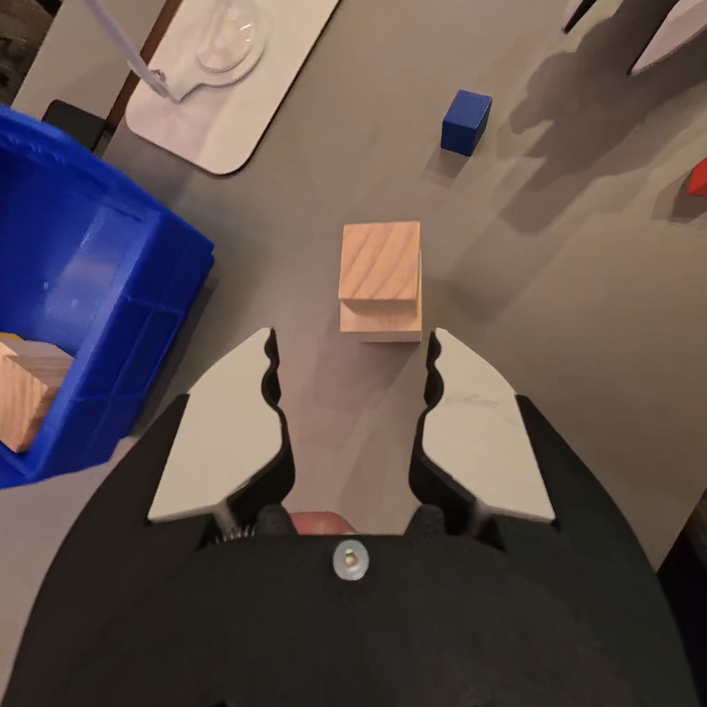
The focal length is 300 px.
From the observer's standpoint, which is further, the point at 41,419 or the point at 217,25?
the point at 217,25

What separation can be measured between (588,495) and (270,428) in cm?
7.4

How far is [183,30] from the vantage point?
302mm

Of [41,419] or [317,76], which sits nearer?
[41,419]

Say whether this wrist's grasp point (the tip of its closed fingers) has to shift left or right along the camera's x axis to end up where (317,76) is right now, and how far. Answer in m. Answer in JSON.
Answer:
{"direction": "left", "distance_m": 0.033}

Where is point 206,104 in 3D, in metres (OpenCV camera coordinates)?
(-0.142, -0.242, 0.288)

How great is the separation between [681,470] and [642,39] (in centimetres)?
29.4

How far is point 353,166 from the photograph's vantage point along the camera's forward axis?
251mm

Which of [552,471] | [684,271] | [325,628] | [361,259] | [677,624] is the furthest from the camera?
[677,624]

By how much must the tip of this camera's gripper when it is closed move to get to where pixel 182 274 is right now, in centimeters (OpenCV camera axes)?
(-13.2, -5.1, 8.6)

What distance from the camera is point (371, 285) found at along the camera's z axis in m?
0.145

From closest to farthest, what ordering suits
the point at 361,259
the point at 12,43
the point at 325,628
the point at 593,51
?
the point at 325,628 → the point at 361,259 → the point at 593,51 → the point at 12,43

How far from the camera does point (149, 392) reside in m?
0.275

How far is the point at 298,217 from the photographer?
0.258 m

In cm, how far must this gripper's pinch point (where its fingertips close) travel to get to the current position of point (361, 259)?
3.7

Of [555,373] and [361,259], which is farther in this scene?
[555,373]

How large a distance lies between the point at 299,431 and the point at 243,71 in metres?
0.331

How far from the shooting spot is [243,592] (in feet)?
0.148

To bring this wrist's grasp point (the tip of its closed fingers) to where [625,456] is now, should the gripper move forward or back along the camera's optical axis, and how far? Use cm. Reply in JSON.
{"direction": "forward", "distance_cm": 4.5}

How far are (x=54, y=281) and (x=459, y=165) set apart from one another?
38.2 centimetres

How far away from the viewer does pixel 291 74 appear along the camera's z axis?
269 mm

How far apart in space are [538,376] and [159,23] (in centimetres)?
51.1

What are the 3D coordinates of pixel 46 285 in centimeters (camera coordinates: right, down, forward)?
(-29.7, -6.6, 28.7)

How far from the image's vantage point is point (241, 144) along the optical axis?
275 millimetres

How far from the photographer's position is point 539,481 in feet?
0.214

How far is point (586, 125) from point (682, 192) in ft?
0.253

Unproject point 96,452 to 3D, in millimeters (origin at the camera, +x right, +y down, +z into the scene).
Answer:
(-199, 77, 230)
